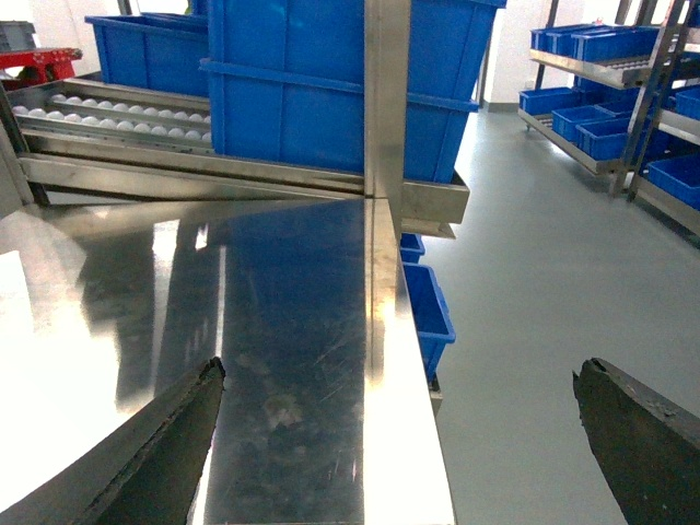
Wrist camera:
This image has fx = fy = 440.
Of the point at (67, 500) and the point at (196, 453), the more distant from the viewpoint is the point at (196, 453).
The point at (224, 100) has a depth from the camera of 29.9 inches.
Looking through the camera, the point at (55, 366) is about 15.5 inches away.
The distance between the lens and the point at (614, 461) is 3.4 inches.
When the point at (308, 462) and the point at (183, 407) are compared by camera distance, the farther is the point at (308, 462).
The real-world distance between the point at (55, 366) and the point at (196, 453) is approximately 15.4 inches.
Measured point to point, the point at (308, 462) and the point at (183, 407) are 9.9 inches apart.
